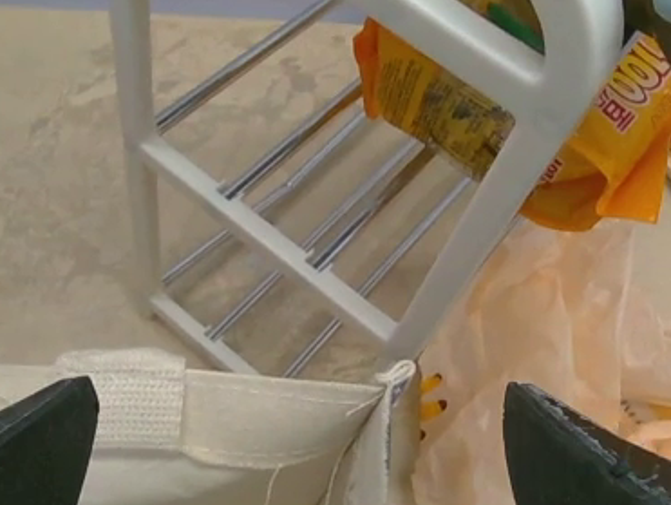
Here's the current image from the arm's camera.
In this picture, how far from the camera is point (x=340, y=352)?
53.0 cm
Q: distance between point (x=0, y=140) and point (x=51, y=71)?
8.6 cm
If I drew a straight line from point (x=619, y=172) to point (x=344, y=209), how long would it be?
29.5 cm
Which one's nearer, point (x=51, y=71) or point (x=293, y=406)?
Point (x=293, y=406)
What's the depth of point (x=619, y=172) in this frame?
32.6 cm
